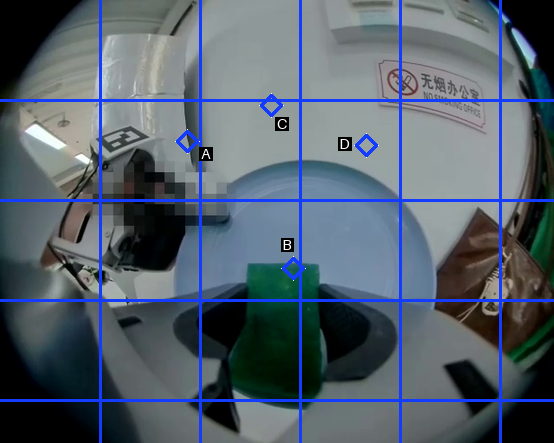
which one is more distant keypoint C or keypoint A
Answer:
That's keypoint A.
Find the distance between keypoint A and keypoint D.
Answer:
Roughly 60.9 cm.
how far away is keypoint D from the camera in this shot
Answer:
I'd estimate 21.9 cm.
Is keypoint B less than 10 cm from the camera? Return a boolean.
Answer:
True
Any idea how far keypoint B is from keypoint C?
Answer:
~40.0 cm
